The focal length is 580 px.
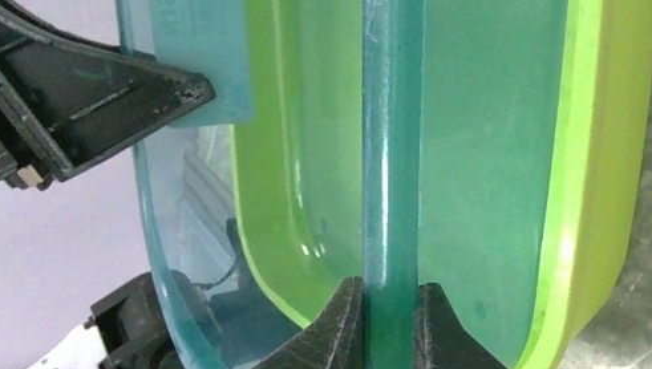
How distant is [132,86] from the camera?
0.309m

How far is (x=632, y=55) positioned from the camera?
0.190m

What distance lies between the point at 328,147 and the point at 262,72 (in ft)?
0.203

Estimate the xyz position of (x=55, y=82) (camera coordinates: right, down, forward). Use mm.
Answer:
(-125, -47, 297)

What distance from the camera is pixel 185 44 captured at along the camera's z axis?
32.7 cm

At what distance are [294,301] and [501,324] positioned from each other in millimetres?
171

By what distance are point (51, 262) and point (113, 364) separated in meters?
0.336

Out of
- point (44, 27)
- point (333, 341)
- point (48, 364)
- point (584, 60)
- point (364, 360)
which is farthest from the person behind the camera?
point (48, 364)

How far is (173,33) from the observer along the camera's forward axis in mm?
324

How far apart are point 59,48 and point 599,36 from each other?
244 millimetres

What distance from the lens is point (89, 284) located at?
2.448ft

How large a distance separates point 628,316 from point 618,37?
13.4 centimetres

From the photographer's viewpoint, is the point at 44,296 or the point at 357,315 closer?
the point at 357,315

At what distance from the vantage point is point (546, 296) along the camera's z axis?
0.603ft

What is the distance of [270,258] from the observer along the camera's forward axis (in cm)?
36.7

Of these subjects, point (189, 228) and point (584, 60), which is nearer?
point (584, 60)

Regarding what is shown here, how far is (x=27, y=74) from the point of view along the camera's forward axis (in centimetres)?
29.3

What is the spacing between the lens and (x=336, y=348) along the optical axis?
0.317ft

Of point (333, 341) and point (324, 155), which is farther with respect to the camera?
point (324, 155)

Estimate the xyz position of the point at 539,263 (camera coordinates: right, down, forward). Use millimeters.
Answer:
(73, 27, 187)

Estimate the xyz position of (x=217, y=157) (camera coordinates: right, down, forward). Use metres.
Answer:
(-0.062, -0.015, 0.354)

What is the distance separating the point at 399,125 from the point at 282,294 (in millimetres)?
251

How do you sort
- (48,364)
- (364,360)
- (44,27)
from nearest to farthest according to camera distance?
1. (364,360)
2. (44,27)
3. (48,364)
